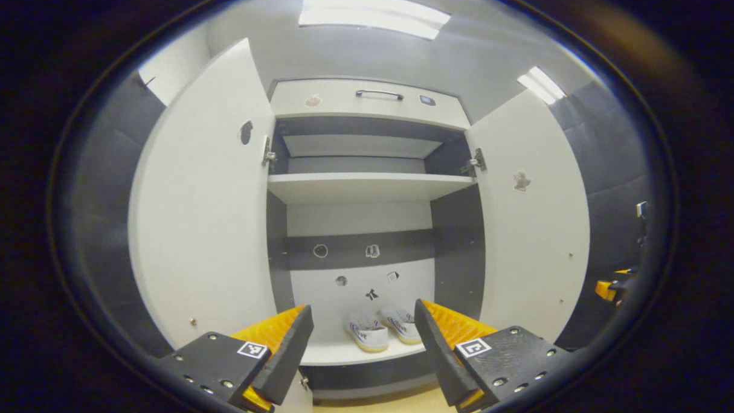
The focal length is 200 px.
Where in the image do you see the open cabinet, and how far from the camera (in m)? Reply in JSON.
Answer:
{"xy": [369, 97], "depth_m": 0.382}

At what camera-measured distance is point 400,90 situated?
414 mm

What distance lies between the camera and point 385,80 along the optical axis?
1.364 ft

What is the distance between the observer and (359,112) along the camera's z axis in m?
0.362

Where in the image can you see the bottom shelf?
(339, 352)

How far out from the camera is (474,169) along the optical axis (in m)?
0.404

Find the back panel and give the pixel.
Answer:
(356, 282)

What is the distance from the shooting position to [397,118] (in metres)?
0.384

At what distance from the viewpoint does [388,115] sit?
377mm

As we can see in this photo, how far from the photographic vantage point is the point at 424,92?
0.437m

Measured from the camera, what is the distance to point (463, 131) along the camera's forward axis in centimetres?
42.7
